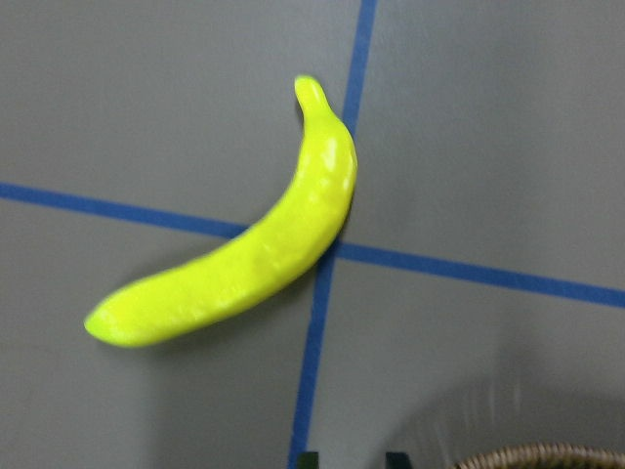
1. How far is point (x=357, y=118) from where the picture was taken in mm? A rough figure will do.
283
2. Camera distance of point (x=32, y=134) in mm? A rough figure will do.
294
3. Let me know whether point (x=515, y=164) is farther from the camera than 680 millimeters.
No
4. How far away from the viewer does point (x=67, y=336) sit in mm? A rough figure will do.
280
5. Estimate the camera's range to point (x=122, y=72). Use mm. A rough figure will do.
295
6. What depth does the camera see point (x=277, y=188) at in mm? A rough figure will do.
282
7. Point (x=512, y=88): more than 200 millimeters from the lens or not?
Yes
